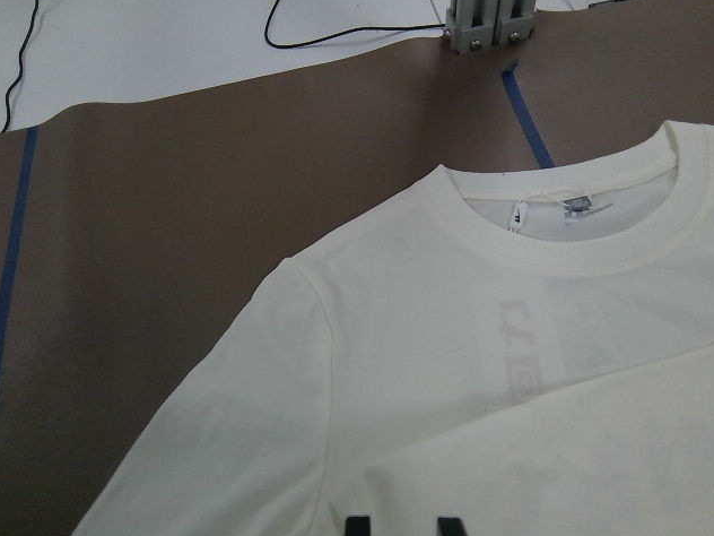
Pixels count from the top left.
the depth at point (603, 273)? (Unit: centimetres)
33.1 centimetres.
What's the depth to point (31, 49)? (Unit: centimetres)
68.3 centimetres.
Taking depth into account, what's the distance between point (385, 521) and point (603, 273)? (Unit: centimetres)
20.0 centimetres.
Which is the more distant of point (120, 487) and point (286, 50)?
Point (286, 50).
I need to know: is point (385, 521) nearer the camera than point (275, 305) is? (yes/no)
Yes.
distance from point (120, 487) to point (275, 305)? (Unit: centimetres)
13.6 centimetres.
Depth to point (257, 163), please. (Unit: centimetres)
40.6 centimetres.
